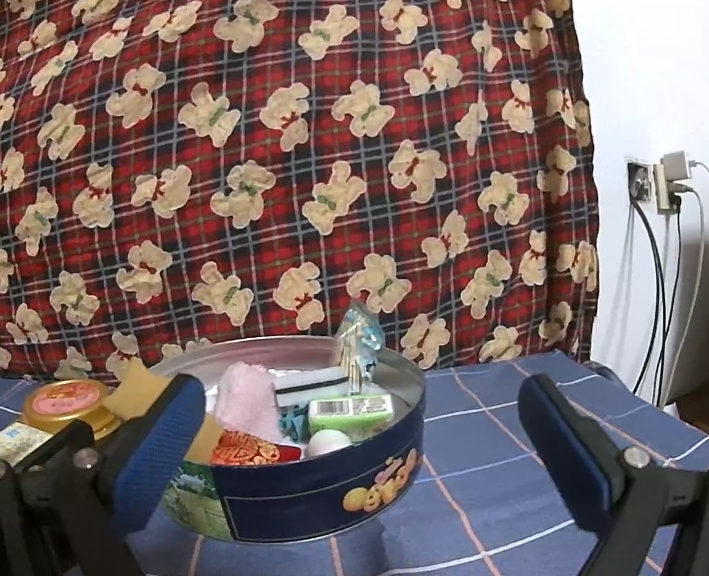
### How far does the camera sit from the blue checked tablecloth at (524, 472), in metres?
Approx. 0.261 m

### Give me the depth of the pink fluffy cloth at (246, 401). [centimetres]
Approx. 30.0 cm

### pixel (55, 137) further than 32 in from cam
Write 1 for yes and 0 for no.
0

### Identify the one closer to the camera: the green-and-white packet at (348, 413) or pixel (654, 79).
The green-and-white packet at (348, 413)

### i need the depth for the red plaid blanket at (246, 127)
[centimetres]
Approx. 38.7 cm

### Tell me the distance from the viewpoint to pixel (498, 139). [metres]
Approx. 0.453 m

